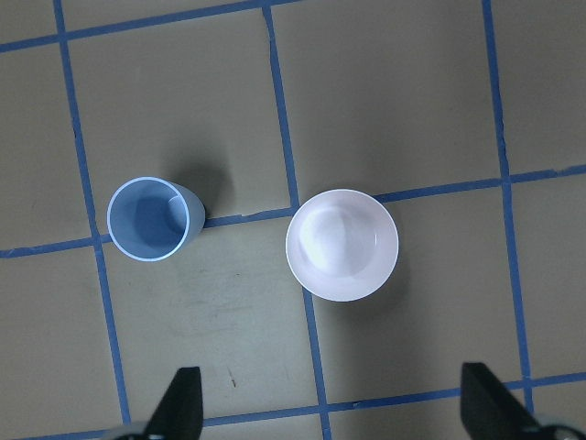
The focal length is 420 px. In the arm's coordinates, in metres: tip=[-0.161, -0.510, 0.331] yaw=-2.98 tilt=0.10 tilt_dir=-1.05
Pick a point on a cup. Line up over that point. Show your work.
Cup: at (156, 215)
Where the gripper would land: (318, 265)
Offset right in the picture ~ -0.186 m
Offset up in the picture ~ 0.061 m
Picture right, in the arm's axes = (cos(yaw), sin(yaw)) = (cos(-2.98), sin(-2.98)) = (-0.987, -0.161)
Picture up, in the arm's axes = (-sin(yaw), cos(yaw)) = (0.161, -0.987)
Move = offset right * picture right + offset up * picture up = -0.186 * (-0.987, -0.161) + 0.061 * (0.161, -0.987) = (0.193, -0.030) m
Target = tip + move = (-0.161, -0.510) + (0.193, -0.030) = (0.032, -0.540) m
Distance to move = sqrt(0.193**2 + (-0.030)**2) = 0.195 m
Lined up before the move (within 0.02 m)? 0.195 >= 0.02, so no
